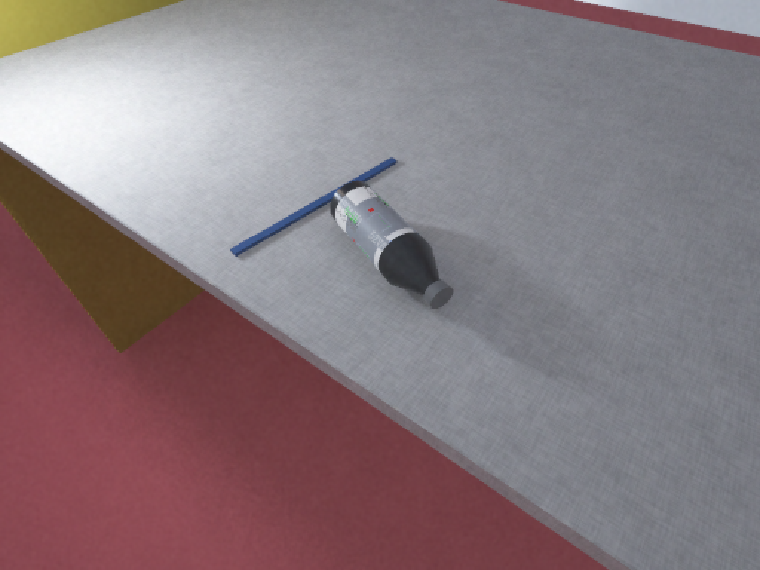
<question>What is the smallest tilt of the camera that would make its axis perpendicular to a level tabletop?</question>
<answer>About 42°</answer>
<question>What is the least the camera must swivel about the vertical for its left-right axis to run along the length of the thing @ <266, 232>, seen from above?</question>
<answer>About 45°</answer>
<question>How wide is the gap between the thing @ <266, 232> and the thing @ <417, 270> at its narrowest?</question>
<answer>About 5 cm</answer>
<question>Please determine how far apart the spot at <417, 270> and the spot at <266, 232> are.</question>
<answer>About 22 cm</answer>
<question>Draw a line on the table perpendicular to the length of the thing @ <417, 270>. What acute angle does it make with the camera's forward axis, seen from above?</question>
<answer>About 58°</answer>
